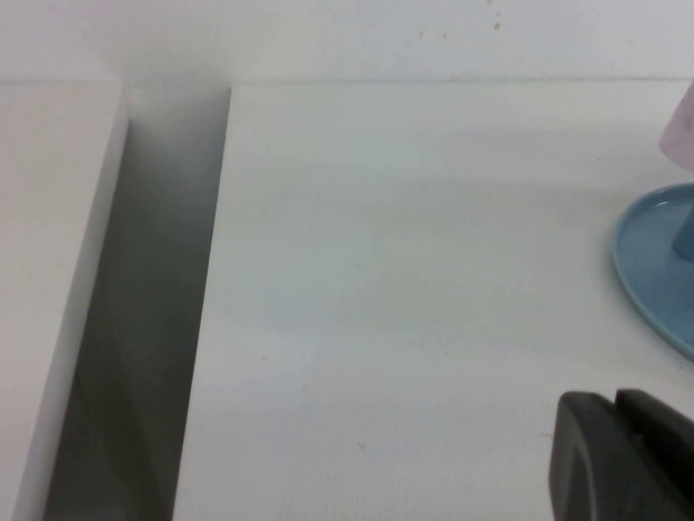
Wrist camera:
The range from the camera to the point at (219, 502) is 10.7in.
From where the picture was taken, the point at (398, 121) is about 20.2in away.
In camera coordinates, the point at (496, 494) has a depth of 10.9in.
The vector from the point at (222, 501) to the point at (475, 220) has a length of 9.2in.
